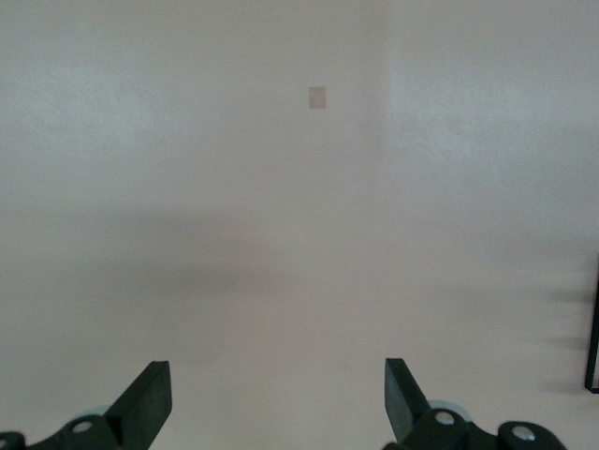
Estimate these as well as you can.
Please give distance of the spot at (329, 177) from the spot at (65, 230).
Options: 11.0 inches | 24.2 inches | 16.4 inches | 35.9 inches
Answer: 16.4 inches
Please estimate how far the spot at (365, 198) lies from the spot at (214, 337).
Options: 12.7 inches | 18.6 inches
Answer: 12.7 inches
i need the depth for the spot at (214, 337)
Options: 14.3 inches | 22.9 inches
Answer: 22.9 inches
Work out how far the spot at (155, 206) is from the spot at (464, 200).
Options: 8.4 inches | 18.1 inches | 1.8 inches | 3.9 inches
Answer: 18.1 inches
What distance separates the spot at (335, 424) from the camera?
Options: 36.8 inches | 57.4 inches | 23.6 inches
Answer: 23.6 inches
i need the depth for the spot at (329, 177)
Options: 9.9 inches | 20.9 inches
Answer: 20.9 inches
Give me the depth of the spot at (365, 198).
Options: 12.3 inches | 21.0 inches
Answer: 21.0 inches
